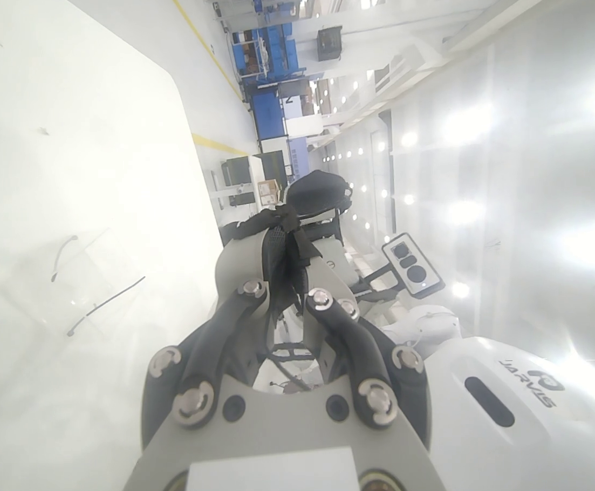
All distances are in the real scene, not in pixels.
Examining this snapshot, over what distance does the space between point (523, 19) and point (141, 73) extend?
5.144 meters

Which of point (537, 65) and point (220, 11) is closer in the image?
point (537, 65)

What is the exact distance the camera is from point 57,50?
287 mm

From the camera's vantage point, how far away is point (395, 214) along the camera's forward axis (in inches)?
252.70

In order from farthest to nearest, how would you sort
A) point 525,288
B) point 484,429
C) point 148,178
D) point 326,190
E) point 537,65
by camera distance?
point 525,288, point 537,65, point 148,178, point 484,429, point 326,190

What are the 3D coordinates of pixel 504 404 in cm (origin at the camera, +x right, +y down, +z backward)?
(26.8, 20.5, -32.8)

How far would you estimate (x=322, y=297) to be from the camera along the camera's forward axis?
92 millimetres

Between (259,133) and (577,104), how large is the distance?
5272 mm

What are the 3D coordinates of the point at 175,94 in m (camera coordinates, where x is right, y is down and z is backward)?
(-0.319, -0.397, -0.607)

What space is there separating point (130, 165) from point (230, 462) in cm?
47.5

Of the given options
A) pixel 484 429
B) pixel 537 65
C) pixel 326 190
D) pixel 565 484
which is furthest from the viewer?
pixel 537 65

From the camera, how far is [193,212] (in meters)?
0.615

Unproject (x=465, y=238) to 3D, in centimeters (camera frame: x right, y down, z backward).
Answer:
(313.7, -14.2, -459.0)

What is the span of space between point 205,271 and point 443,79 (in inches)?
231.05

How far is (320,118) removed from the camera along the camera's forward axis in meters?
6.096

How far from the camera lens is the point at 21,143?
0.237m

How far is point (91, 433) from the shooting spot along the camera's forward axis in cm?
27.5

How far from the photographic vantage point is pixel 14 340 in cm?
21.6

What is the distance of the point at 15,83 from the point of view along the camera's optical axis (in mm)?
236

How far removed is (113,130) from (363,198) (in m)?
6.892

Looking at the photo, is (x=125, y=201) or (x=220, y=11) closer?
(x=125, y=201)

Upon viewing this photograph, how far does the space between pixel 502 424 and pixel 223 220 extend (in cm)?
290.4

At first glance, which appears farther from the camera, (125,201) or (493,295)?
(493,295)
